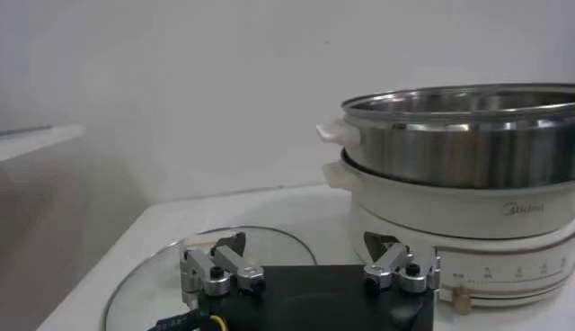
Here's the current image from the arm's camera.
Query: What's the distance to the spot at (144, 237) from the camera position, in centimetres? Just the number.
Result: 56.0
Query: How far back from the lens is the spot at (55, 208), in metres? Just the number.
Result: 0.691
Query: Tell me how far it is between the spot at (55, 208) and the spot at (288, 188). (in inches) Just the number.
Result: 21.8
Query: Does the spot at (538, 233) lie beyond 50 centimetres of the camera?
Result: no
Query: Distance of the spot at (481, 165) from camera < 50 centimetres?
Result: yes
